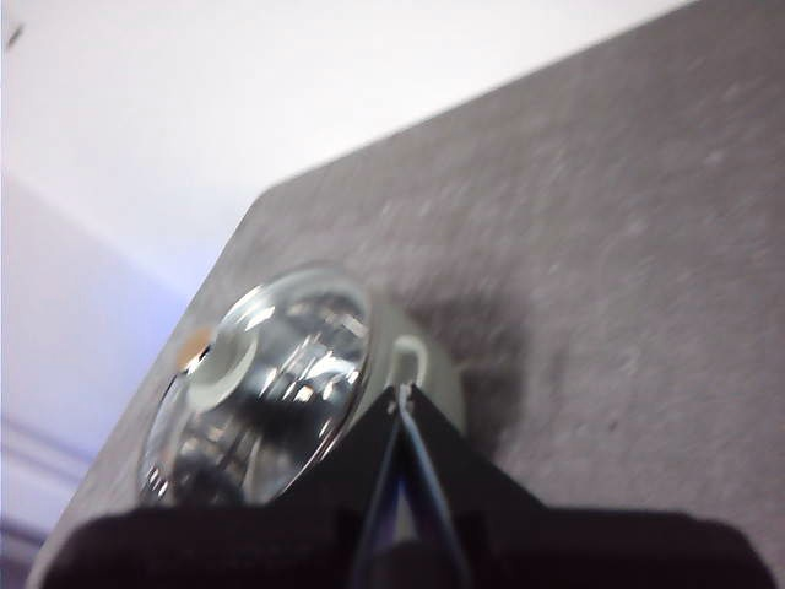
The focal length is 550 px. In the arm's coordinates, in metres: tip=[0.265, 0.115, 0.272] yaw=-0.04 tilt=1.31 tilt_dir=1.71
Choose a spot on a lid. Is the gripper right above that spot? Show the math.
Lid: at (264, 369)
Spot straight below the gripper: below the image
Error right in the image ≈ -0.245 m
Error up in the image ≈ 0.250 m
Image right, in the arm's axes = (cos(yaw), sin(yaw)) = (cos(-0.04), sin(-0.04)) = (0.999, -0.040)
Image up, in the arm's axes = (-sin(yaw), cos(yaw)) = (0.040, 0.999)
Move = error right × image right + error up × image up = -0.245 × (0.999, -0.040) + 0.250 × (0.040, 0.999) = (-0.235, 0.260) m
Goal = tip + move = (0.265, 0.115) + (-0.235, 0.260) = (0.030, 0.375) m
Distance to move = √((-0.235)² + 0.260²) = 0.350 m
Lined up (within 0.02 m)? 0.350 ≥ 0.02, so no
